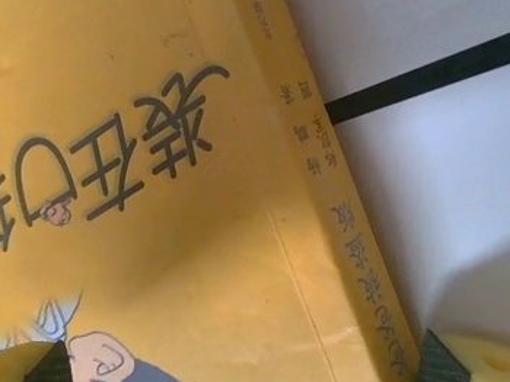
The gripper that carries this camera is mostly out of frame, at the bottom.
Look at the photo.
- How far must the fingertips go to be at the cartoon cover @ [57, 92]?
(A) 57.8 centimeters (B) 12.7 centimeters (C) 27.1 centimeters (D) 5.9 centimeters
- (D) 5.9 centimeters
